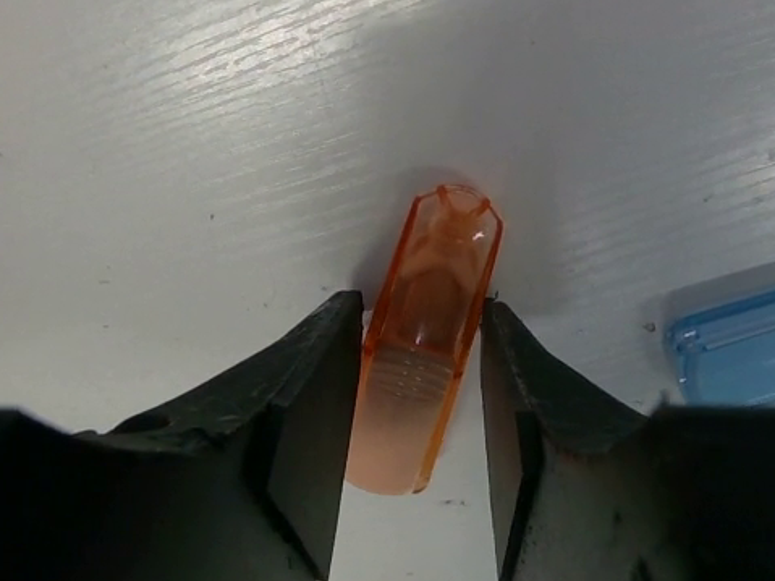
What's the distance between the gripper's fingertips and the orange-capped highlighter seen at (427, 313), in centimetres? 0.8 centimetres
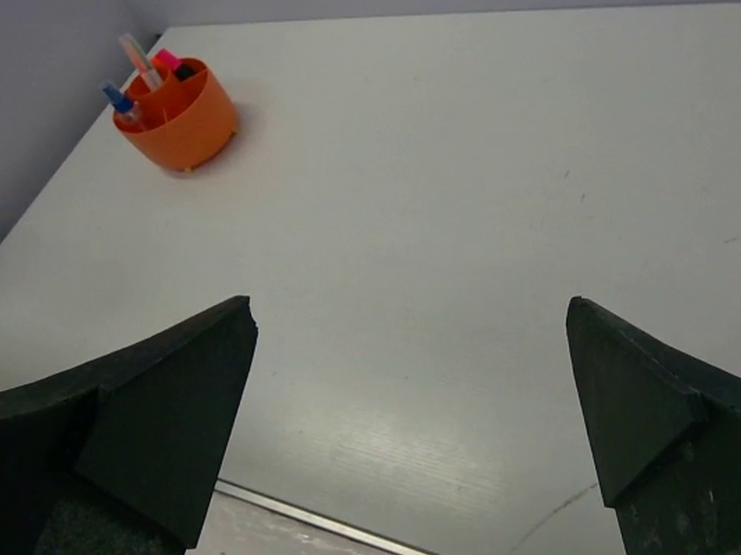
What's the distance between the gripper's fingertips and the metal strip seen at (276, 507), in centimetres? 43.4 centimetres
